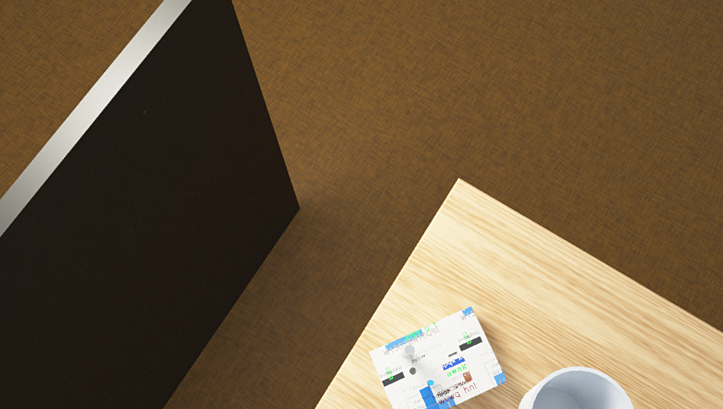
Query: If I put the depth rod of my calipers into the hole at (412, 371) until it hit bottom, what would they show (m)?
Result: 0.01 m
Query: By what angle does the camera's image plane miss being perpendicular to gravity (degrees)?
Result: 16°
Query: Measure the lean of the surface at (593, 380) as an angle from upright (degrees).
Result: 9°
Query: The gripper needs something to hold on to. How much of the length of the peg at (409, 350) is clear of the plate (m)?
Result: 0.05 m
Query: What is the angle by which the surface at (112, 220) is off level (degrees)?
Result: 90°
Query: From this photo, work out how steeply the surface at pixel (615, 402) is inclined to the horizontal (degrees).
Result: 81°
